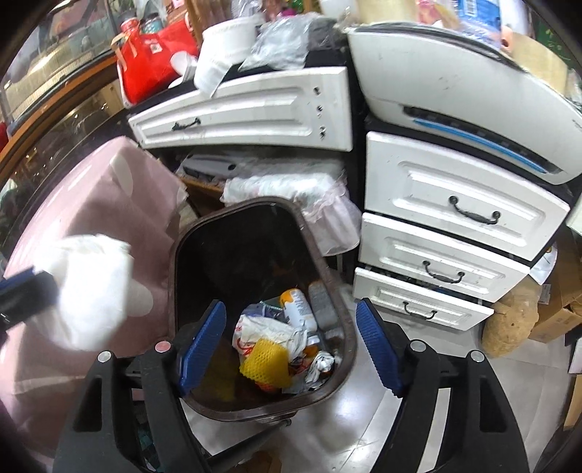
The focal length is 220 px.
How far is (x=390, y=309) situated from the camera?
69.1 cm

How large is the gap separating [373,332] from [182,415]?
0.272ft

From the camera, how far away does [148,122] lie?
0.53 metres

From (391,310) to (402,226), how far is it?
401 mm

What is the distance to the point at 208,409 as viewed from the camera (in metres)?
0.17

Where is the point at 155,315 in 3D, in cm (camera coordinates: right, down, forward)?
(-17.4, 9.0, 23.5)

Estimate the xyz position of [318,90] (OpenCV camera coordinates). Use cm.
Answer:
(3.9, -23.2, 27.7)

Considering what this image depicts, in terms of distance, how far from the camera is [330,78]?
25.3 centimetres

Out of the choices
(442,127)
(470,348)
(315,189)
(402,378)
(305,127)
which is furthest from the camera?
(470,348)

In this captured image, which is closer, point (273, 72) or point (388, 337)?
point (388, 337)

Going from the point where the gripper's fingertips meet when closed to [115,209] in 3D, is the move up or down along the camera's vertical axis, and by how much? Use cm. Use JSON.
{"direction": "up", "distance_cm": 7.9}

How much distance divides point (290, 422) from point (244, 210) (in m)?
0.65

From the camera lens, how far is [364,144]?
34.7 cm

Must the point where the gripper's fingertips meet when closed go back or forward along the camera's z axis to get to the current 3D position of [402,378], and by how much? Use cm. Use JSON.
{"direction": "back", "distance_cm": 6.8}

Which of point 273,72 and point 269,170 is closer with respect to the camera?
point 273,72

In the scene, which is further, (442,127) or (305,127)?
(305,127)

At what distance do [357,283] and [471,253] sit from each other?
1.097 ft

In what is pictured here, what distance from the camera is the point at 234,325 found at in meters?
0.47

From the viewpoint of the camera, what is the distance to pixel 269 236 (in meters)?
0.40

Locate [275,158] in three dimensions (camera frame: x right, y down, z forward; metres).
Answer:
(-0.047, -0.236, 0.581)

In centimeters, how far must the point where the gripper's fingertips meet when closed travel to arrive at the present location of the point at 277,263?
33.7

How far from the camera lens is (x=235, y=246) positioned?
1.318 feet

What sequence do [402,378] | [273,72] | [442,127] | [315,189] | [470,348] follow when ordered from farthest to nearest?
[470,348]
[315,189]
[273,72]
[442,127]
[402,378]

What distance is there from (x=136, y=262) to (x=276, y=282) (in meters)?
0.33

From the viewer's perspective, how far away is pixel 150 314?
0.23 meters

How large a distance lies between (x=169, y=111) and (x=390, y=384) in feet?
2.20

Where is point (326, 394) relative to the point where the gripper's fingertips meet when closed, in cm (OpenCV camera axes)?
(3.1, 10.1, 4.0)
